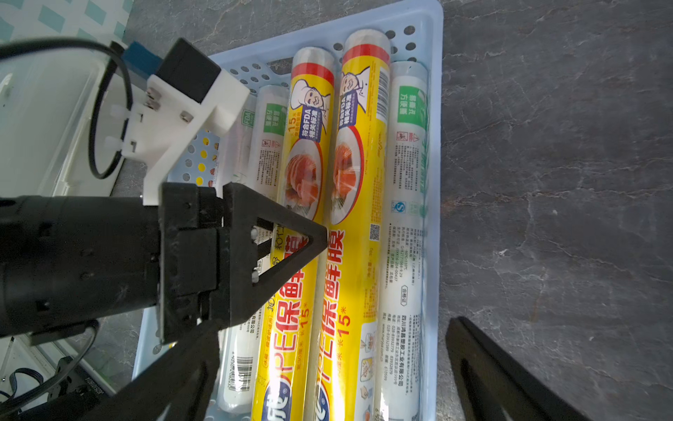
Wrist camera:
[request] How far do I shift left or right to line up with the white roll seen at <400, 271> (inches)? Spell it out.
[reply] two inches to the right
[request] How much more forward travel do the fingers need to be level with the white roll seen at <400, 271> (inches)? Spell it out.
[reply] three inches
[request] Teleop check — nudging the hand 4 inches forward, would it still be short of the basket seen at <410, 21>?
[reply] yes
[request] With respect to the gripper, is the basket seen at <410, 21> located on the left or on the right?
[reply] right
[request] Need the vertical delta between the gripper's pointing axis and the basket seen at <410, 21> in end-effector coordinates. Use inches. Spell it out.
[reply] five inches up
